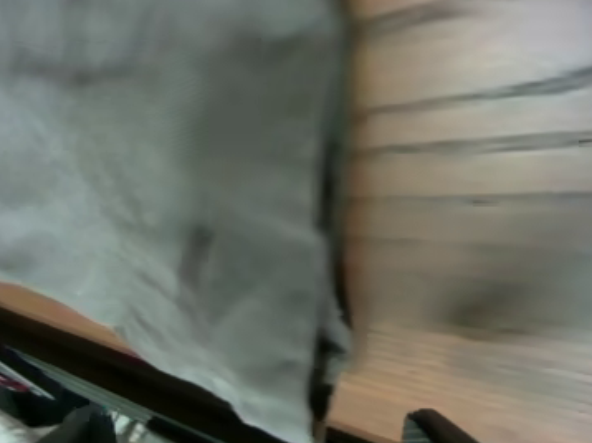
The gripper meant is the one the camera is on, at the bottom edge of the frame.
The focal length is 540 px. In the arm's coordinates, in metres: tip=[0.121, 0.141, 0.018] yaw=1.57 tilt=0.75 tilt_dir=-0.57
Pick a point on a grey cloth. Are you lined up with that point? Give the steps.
Grey cloth: at (42, 104)
Going straight down, the gripper lands at: (314, 314)
Offset right in the picture ≈ -0.055 m
Offset up in the picture ≈ 0.032 m
Picture right, in the arm's axes = (cos(yaw), sin(yaw)) = (cos(1.57), sin(1.57)) = (0.001, 1.000)
Picture up, in the arm's axes = (-sin(yaw), cos(yaw)) = (-1.000, 0.001)
Move = offset right × picture right + offset up × picture up = -0.055 × (0.001, 1.000) + 0.032 × (-1.000, 0.001) = (-0.032, -0.055) m
New position = tip + move = (0.121, 0.141) + (-0.032, -0.055) = (0.089, 0.086) m
Distance to move = √((-0.032)² + (-0.055)²) = 0.064 m
Lined up (within 0.02 m)? 0.064 ≥ 0.02, so no
